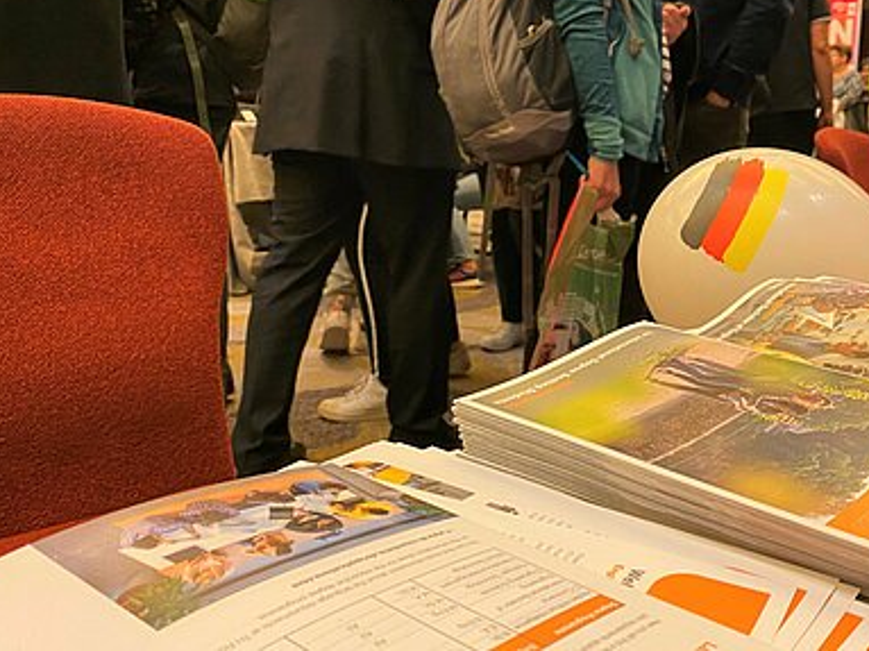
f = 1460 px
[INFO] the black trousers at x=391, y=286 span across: 0.4 meters.
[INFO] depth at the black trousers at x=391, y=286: 3.0 meters.
